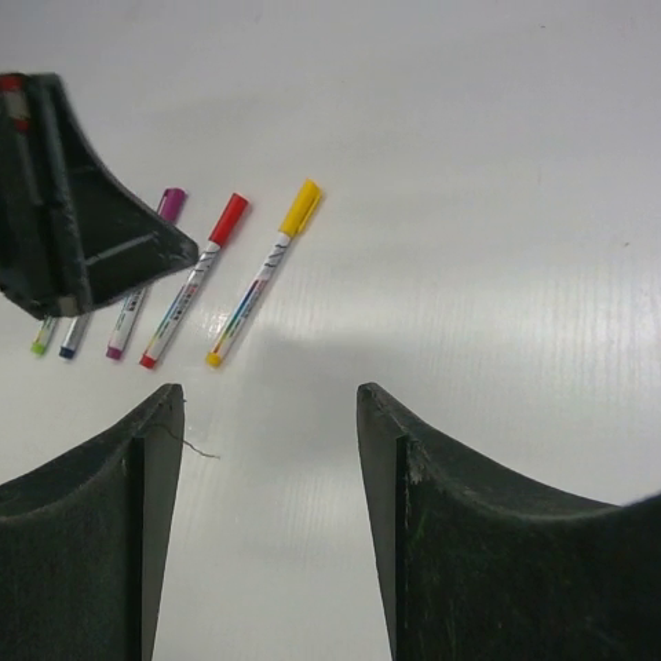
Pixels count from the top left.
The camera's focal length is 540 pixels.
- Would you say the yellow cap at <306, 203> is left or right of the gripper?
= right
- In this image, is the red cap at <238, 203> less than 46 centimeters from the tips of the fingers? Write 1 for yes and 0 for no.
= 1
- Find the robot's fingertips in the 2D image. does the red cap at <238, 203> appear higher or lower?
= higher
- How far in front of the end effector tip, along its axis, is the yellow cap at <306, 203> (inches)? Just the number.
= 8.5
